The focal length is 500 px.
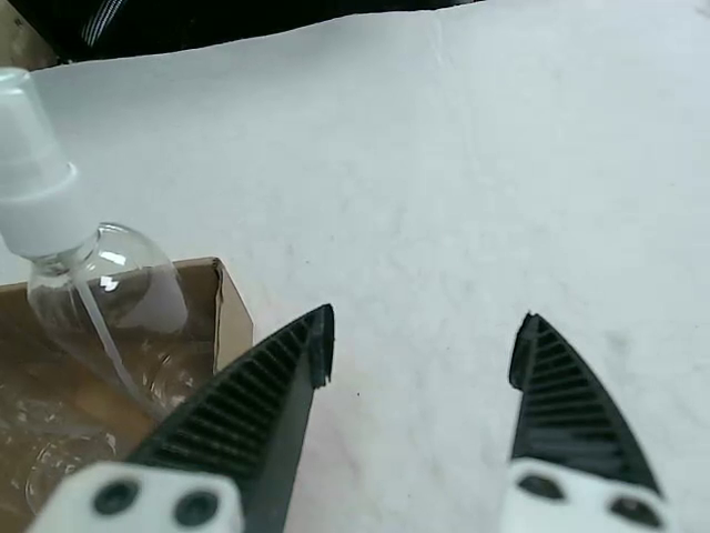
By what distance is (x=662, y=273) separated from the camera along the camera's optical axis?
0.777 feet

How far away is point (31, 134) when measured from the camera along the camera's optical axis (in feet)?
0.383

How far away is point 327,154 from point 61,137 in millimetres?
200

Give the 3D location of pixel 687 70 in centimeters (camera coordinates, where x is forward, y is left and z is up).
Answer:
(33.0, -21.3, 13.0)

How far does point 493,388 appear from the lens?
21.6cm

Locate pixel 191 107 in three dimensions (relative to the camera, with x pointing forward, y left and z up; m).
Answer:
(0.364, 0.126, 0.116)

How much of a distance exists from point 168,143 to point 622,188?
0.285 meters

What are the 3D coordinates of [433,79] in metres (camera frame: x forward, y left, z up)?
(0.352, -0.048, 0.132)

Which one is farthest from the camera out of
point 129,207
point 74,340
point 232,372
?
point 129,207

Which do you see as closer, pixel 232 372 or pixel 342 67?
pixel 232 372

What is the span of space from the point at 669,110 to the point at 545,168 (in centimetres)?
9.4

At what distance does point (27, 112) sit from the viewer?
0.115 metres

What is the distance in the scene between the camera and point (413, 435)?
0.682 feet

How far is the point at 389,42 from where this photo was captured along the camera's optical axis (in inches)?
15.18

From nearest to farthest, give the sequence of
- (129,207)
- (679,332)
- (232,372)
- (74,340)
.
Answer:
(232,372) → (74,340) → (679,332) → (129,207)

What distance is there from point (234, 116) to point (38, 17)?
34.2 cm

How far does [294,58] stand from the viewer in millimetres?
387

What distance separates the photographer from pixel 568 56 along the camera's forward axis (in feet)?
1.156

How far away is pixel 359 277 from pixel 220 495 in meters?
0.186

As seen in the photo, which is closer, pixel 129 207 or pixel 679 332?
pixel 679 332

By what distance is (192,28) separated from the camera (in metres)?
0.523

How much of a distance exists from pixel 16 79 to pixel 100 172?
23.6 cm

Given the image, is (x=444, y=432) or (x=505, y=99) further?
(x=505, y=99)
